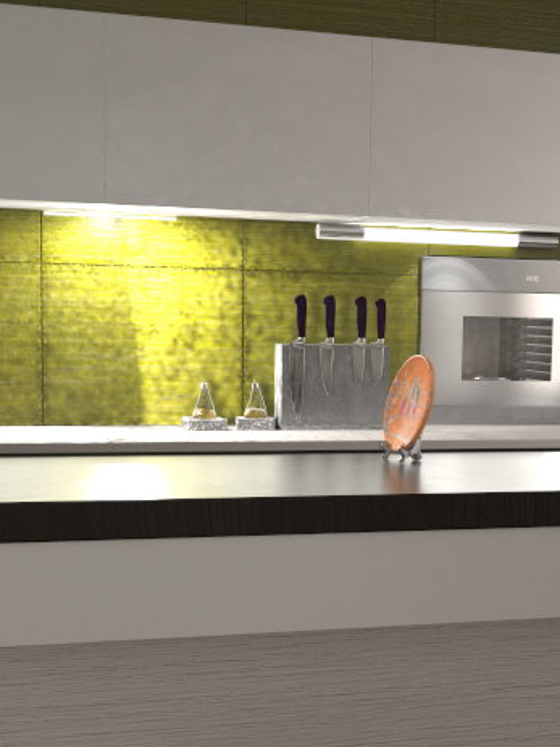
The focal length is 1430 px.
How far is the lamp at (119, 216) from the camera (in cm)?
366.3
